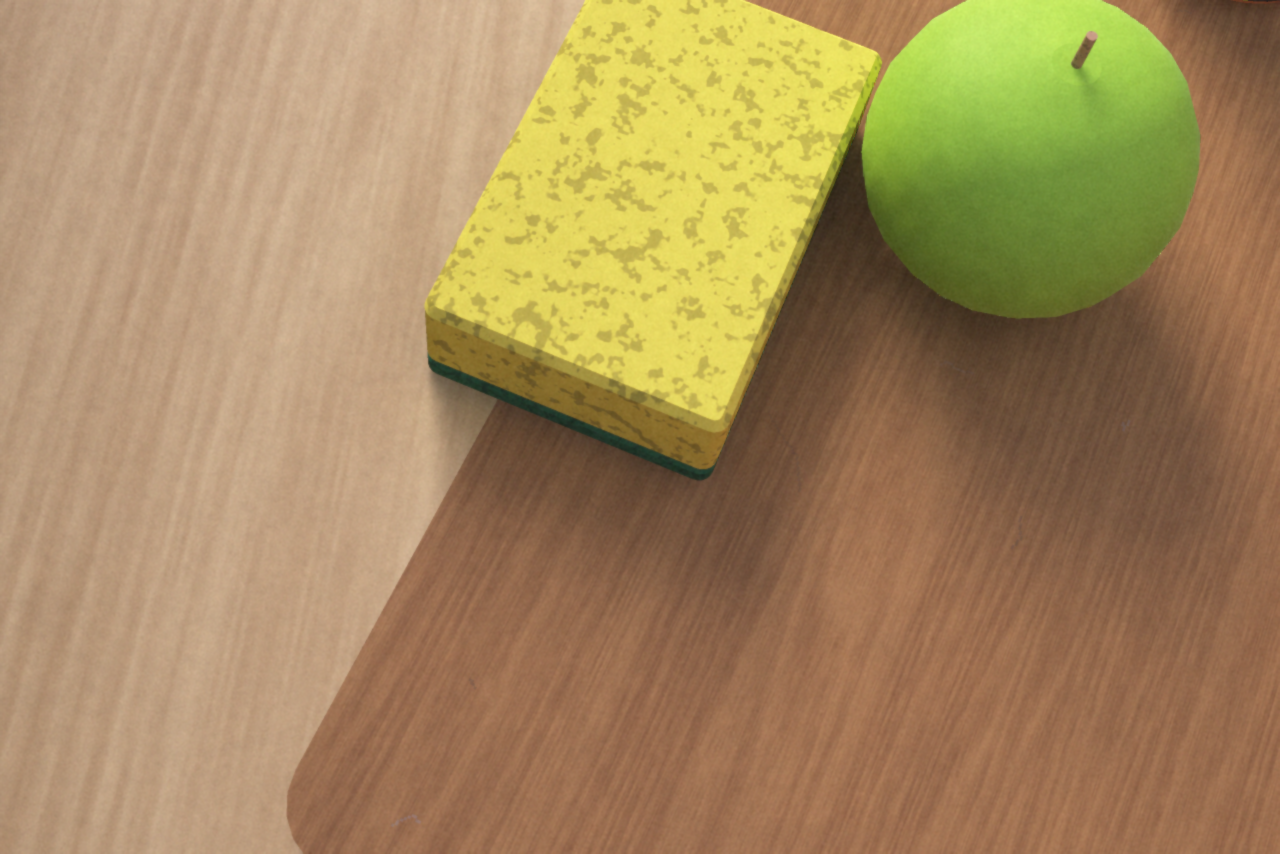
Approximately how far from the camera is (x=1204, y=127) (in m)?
0.45

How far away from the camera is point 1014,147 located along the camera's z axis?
1.190 feet

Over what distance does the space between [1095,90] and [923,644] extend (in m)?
0.13

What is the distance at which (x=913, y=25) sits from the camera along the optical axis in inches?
17.95

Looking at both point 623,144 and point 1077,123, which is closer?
point 1077,123

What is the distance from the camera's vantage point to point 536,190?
0.39 m

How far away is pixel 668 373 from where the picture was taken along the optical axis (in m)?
0.37

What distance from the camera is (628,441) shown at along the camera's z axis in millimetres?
393

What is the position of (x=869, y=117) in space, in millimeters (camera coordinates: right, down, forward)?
(54, -73, 398)

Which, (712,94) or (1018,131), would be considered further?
(712,94)

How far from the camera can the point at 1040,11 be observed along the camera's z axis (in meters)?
0.37

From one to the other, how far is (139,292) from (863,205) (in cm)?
18.1

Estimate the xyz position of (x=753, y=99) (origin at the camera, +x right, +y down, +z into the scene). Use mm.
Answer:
(27, -79, 403)

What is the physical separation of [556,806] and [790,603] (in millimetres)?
71

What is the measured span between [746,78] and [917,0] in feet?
0.26

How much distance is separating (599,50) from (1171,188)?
137 millimetres

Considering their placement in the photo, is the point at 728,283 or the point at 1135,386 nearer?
the point at 728,283

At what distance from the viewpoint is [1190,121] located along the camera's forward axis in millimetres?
377

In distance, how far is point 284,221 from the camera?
0.41m

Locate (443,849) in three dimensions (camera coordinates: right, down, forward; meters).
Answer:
(-0.042, 0.090, 0.357)

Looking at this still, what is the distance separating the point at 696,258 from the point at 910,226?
0.162 ft
